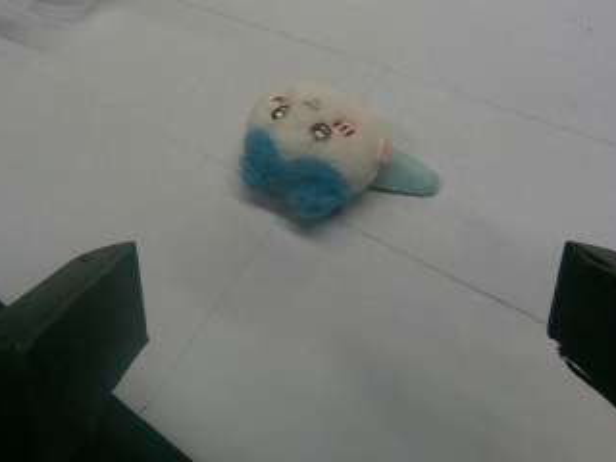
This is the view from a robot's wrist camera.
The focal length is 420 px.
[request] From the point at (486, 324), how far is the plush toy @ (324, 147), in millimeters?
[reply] ~92mm
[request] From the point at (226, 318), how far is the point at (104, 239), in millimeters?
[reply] ~74mm
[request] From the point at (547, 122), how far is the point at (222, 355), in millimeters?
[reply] ~181mm
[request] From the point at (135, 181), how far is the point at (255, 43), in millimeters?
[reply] ~108mm
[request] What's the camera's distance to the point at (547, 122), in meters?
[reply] ~0.197m
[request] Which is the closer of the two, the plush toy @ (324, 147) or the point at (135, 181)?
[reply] The plush toy @ (324, 147)
